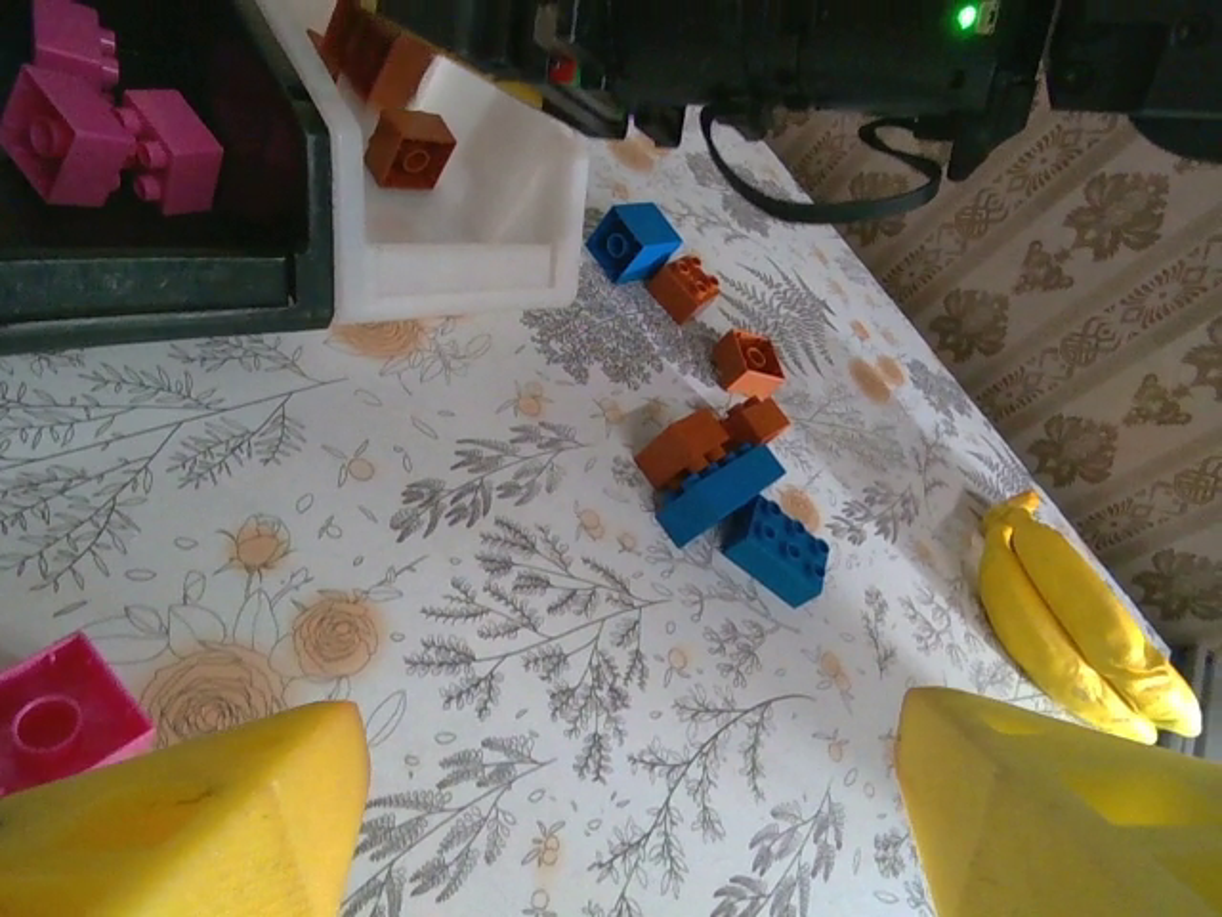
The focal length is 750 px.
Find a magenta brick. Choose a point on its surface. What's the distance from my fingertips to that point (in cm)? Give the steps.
Where the fingertips would meet: pixel (631, 732), depth ≈ 9.4 cm
Magenta brick: pixel (65, 138), depth ≈ 24.4 cm
Ahead = object depth − fingertip depth = 24.4 − 9.4 = 15.0 cm
Right of the fingertips ≈ -18.5 cm
Down from the fingertips ≈ -14.1 cm
Distance = √(ahead² + right² + down²) = √(15.0² + (-18.5)² + (-14.1)²) = 27.7 cm
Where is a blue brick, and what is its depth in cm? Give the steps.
Location: (634, 239)
Edge pixels: (604, 269), (661, 213)
Apparent span = √((661 − 604)² + (269 − 213)²) = 80 px
Actual span ≈ 4.7 cm
Distance from the camera = focal length × actual span ÷ apparent span = 750 × 4.7 ÷ 80 = 44.1 cm
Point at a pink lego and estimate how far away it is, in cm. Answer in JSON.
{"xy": [180, 153], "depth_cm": 26.5}
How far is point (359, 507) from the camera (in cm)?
26.9
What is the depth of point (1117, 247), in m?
0.574
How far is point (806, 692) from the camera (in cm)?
34.3
